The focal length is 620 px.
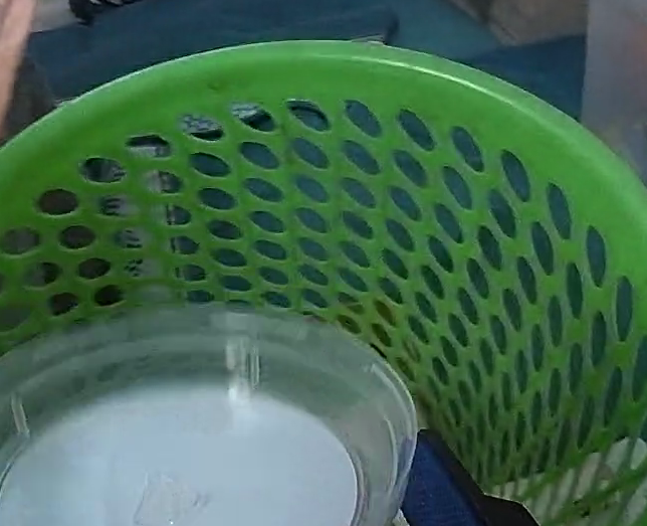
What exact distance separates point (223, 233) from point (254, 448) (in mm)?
191

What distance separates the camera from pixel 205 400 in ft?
0.43

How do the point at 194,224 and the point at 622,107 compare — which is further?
the point at 622,107

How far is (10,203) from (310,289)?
17.4cm

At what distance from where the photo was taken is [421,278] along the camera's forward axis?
1.018 feet

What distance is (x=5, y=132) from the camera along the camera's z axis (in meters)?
0.28

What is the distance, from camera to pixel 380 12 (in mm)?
882

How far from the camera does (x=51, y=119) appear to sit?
0.22m

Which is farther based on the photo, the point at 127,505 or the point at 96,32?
the point at 96,32

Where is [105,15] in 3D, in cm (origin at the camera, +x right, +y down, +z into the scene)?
(-36.0, -43.6, 97.1)

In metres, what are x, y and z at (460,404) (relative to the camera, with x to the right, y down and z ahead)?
(0.079, 0.077, 0.336)

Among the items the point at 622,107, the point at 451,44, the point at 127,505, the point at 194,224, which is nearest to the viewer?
the point at 127,505

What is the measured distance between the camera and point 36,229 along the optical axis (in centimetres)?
22.4

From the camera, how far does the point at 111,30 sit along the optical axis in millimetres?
939

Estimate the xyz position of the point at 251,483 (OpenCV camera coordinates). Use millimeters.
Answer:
(-13, 44, 117)

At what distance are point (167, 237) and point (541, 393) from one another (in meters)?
0.19

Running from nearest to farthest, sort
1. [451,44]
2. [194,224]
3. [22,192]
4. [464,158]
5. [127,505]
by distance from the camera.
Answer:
[127,505] < [22,192] < [464,158] < [194,224] < [451,44]

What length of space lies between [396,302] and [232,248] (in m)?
0.09

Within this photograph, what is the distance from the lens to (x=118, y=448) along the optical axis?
12.1cm

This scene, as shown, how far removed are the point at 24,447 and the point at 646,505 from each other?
16.6 centimetres

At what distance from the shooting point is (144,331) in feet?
0.46

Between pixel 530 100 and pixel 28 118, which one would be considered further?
pixel 28 118

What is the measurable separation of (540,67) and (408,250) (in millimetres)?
572
